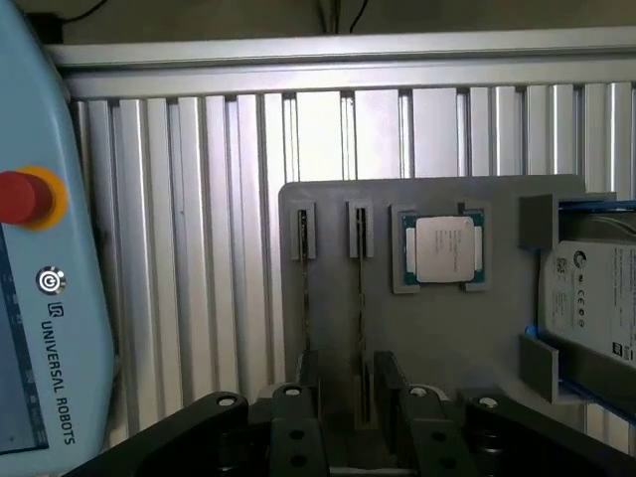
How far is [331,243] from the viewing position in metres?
0.263

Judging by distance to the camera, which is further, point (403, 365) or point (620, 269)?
point (403, 365)

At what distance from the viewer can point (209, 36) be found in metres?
1.098

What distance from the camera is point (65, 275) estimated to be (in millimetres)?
232

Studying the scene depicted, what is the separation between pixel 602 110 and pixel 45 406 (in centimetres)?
41.6

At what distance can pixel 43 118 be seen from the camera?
0.224 m

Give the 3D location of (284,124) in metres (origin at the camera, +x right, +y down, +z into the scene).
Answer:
(-0.022, -0.081, 0.269)

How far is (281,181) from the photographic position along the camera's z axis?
0.881ft

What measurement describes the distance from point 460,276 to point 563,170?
0.109m

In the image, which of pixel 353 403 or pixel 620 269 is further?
pixel 353 403

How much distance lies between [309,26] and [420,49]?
95.9cm

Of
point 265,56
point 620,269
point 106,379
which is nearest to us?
point 620,269

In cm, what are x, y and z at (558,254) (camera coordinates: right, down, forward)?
(14.8, 0.7, 23.7)

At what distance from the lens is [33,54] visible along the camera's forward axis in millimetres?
223

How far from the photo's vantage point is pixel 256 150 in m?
0.268

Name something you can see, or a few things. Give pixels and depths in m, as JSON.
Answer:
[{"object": "light-blue pendant", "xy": [50, 329], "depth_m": 0.235}, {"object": "slatted table", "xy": [199, 247], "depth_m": 0.271}, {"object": "hard drive", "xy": [596, 299], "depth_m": 0.207}, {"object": "red button", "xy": [18, 197], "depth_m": 0.209}, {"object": "ram", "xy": [360, 307], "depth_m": 0.263}, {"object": "silver processor", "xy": [443, 247], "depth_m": 0.250}]

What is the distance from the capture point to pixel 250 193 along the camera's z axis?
0.270 m

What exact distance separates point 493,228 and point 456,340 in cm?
8.0
